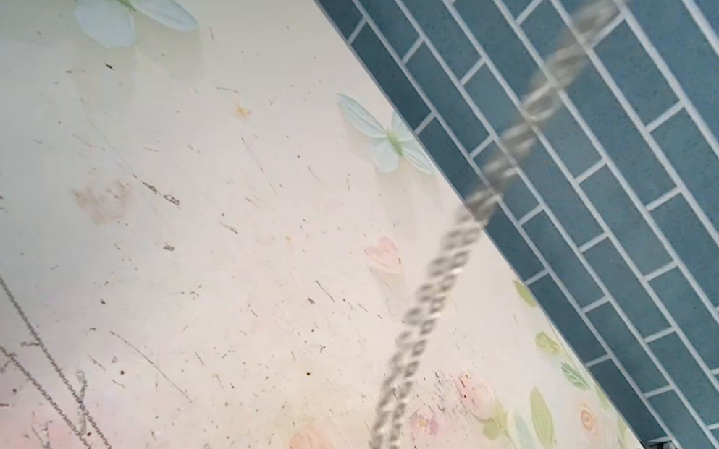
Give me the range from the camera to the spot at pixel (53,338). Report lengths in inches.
9.5 in

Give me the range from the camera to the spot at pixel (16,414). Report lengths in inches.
8.6 in

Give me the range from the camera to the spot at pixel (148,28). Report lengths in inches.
14.6 in

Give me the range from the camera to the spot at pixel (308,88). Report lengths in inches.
17.5 in

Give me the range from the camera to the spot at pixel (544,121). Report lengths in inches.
19.2 in

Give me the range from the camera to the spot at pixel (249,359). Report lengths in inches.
11.3 in

